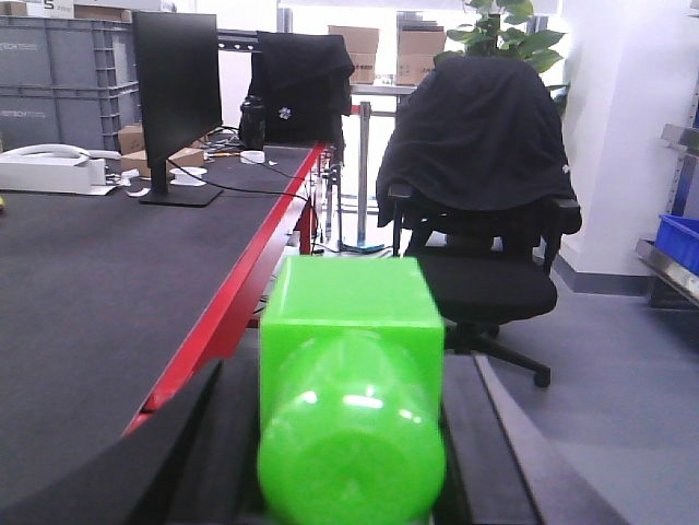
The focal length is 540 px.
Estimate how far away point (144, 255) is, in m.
1.06
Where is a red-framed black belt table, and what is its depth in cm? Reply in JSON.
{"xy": [99, 296], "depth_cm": 87.9}
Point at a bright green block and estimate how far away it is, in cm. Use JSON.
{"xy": [352, 329], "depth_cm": 9.2}
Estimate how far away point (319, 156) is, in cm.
204.4
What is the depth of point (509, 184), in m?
1.91
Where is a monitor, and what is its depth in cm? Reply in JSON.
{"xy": [176, 98], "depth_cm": 127.9}
